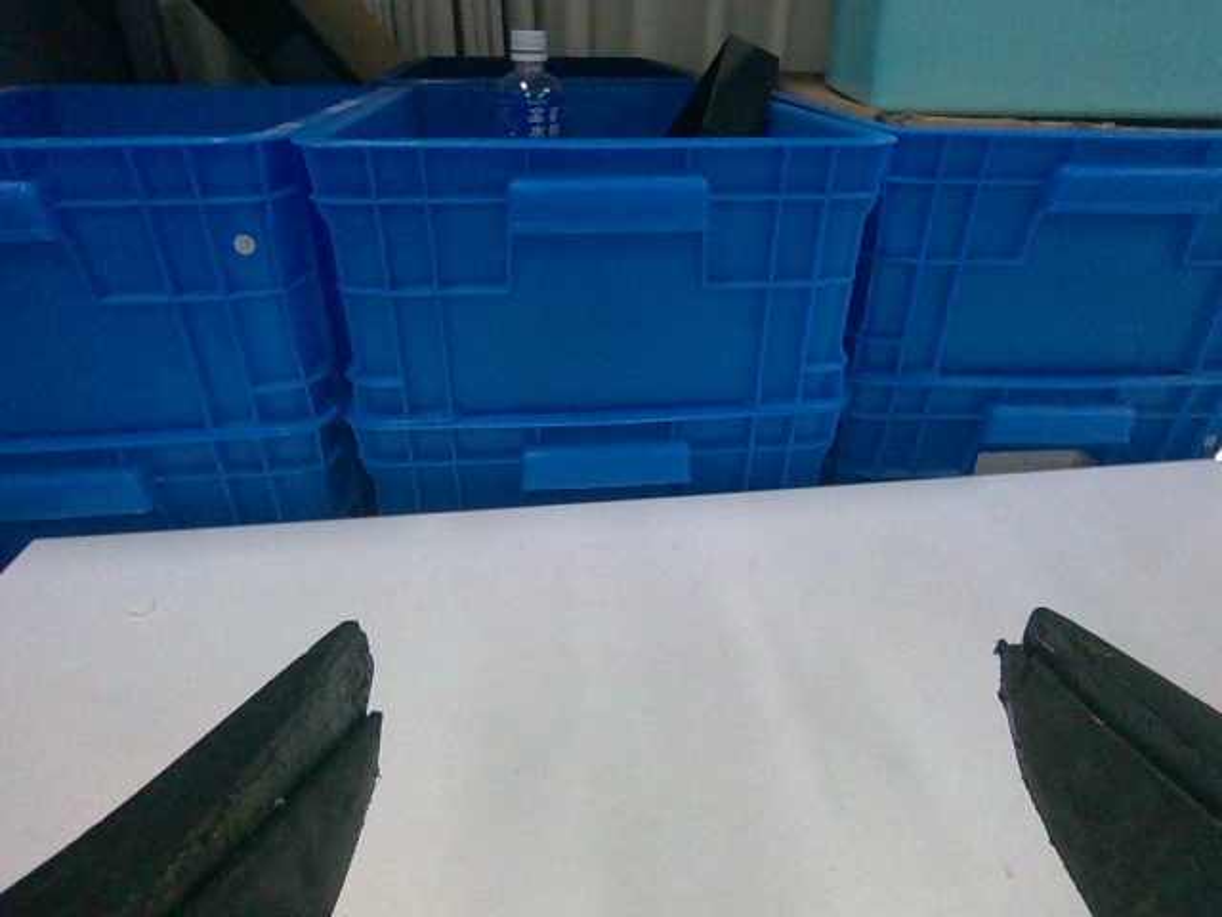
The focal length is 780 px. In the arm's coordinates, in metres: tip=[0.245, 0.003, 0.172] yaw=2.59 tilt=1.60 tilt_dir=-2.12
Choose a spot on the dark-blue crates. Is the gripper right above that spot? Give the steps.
Dark-blue crates: pixel (590, 289)
Spot straight below the gripper: below the image
Offset right in the image ≈ -0.026 m
Offset up in the image ≈ 0.350 m
Image right, in the arm's axes = (cos(yaw), sin(yaw)) = (cos(2.59), sin(2.59)) = (-0.852, 0.524)
Image up, in the arm's axes = (-sin(yaw), cos(yaw)) = (-0.524, -0.852)
Move = offset right × image right + offset up × image up = -0.026 × (-0.852, 0.524) + 0.350 × (-0.524, -0.852) = (-0.161, -0.312) m
New position = tip + move = (0.245, 0.003) + (-0.161, -0.312) = (0.084, -0.309) m
Length of the move = √((-0.161)² + (-0.312)²) = 0.351 m
Lined up (within 0.02 m)? 0.351 ≥ 0.02, so no
